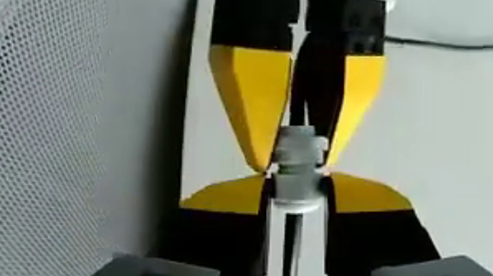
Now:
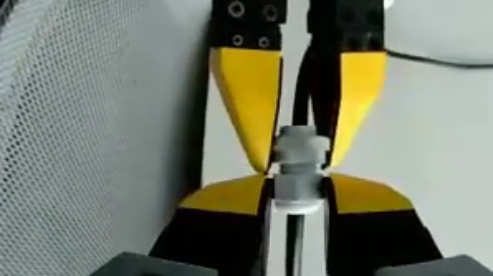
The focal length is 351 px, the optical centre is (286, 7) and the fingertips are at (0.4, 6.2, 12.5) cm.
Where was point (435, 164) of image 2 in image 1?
[426, 149]
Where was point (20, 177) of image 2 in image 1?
out of view
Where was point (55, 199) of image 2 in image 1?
[27, 182]
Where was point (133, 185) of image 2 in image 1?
[110, 167]
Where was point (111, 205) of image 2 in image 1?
[89, 190]
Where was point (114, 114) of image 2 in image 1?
[91, 90]
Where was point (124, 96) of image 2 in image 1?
[102, 71]
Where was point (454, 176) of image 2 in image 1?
[443, 161]
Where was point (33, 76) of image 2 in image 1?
[4, 49]
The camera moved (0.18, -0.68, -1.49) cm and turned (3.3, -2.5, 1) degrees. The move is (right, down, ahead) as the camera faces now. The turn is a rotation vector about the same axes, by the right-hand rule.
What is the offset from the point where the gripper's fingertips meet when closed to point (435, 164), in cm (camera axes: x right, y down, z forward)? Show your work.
In image 1: (426, 149)
Lens distortion: too large to triangulate
Depth ≈ 30.2 cm
Right of the camera ≈ 14.9 cm
Down from the camera ≈ 15.7 cm
From the fingertips = (right, down, depth) - fingertips = (14.9, 15.7, 30.2) - (0.4, 6.2, 12.5) = (14.5, 9.5, 17.7) cm
Is that point where the fingertips would close? no
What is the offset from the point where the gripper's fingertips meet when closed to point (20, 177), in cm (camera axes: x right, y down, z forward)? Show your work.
In image 1: out of view, so can't triangulate
Depth ≈ 13.4 cm
Right of the camera ≈ -14.6 cm
Down from the camera ≈ 9.4 cm
From the fingertips = (right, down, depth) - fingertips = (-14.6, 9.4, 13.4) - (0.4, 6.2, 12.5) = (-15.0, 3.2, 0.9) cm
Is that point where the fingertips would close? no
